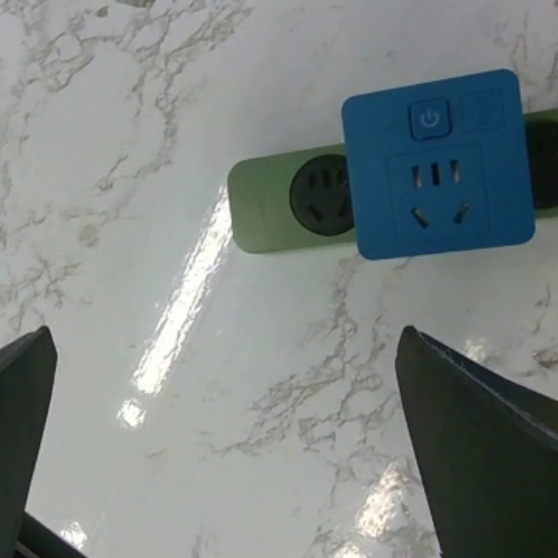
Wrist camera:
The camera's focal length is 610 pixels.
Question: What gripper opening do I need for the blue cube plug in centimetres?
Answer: I'd estimate 5.8 cm.

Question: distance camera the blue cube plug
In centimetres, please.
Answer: Roughly 20.6 cm from the viewpoint.

